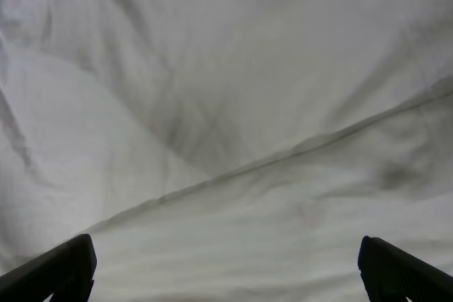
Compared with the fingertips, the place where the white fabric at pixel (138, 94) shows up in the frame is higher.
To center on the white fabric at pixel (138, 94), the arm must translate left.
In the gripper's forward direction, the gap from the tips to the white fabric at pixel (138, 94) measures 12.9 centimeters.
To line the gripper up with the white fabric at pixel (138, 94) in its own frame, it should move 7.1 centimeters to the left and 2.3 centimeters up.
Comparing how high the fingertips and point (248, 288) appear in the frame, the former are higher.
